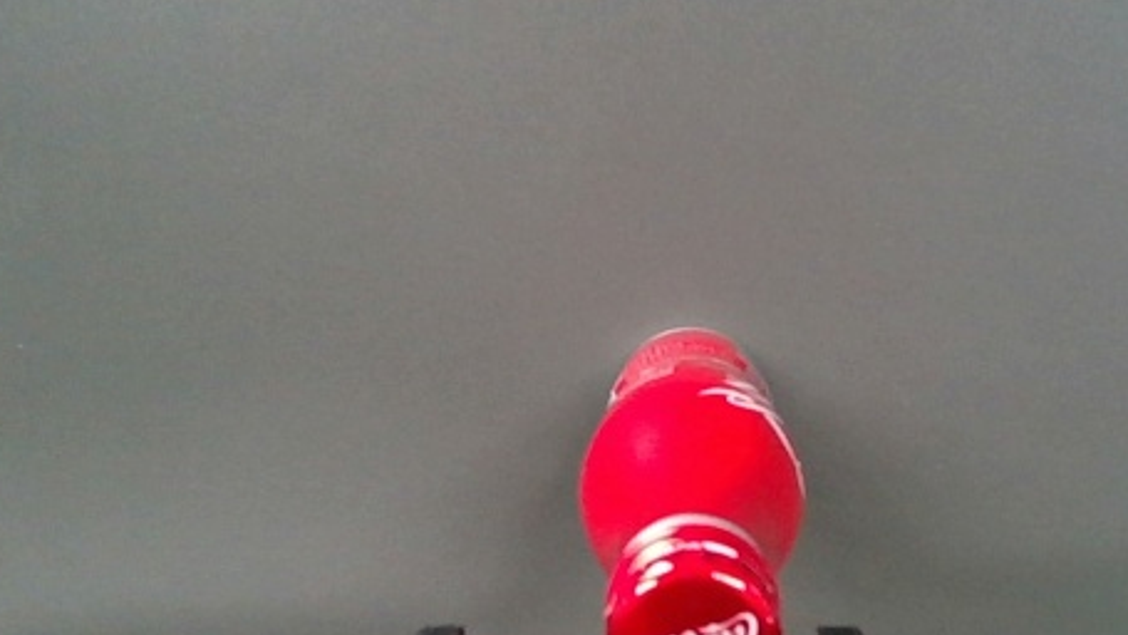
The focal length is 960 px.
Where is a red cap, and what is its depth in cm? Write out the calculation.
Location: (690, 599)
Edges: (606, 618), (779, 618)
Apparent size = 779 - 606 = 173 px
True size ≈ 2.5 cm
Depth = focal length * true size / apparent size = 960 * 2.5 / 173 = 13.9 cm
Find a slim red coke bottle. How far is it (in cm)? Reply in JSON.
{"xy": [690, 494], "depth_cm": 17.5}
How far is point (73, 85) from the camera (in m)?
0.306
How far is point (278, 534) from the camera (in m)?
0.331
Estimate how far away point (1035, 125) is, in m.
0.318
